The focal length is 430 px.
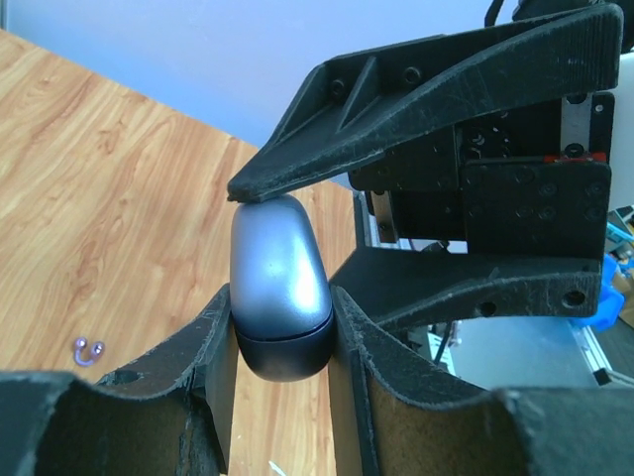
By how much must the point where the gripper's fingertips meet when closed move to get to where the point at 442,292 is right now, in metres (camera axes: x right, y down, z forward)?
(0.059, 0.002, 0.018)

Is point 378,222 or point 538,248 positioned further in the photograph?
point 378,222

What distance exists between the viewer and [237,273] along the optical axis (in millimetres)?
114

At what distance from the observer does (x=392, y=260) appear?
0.647 feet

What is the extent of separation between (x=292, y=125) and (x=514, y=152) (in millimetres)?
86

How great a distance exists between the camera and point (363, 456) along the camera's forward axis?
0.264 feet

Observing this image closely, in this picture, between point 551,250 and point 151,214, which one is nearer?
point 551,250

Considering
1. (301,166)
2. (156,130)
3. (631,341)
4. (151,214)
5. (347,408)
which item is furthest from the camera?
(631,341)

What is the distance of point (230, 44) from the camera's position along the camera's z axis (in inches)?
28.14

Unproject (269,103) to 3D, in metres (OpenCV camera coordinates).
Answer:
(-0.088, -0.247, 0.788)

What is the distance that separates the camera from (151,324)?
46.3 cm

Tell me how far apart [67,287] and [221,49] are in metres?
0.478

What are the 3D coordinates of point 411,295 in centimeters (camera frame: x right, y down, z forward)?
(3.7, 2.2, 17.0)

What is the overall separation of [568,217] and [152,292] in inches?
17.28

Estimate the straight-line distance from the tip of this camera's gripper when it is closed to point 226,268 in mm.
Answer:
439

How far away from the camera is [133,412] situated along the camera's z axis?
0.141 ft

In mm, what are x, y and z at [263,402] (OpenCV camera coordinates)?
(-61, 183, 473)

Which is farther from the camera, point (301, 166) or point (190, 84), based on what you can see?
point (190, 84)

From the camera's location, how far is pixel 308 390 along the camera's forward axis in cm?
51.4

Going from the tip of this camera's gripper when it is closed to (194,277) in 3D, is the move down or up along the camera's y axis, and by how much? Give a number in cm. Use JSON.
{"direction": "down", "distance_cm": 3.1}

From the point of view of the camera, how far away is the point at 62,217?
0.490m

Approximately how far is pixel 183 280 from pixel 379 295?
1.309 feet

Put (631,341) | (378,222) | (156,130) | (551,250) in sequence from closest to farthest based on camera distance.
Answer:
(551,250) < (378,222) < (156,130) < (631,341)

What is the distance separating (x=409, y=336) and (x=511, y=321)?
0.312 m

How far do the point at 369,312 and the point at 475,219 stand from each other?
60mm

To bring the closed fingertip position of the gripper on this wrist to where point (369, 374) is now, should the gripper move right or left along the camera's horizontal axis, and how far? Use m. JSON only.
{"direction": "right", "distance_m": 0.021}

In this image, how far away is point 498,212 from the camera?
0.176 m
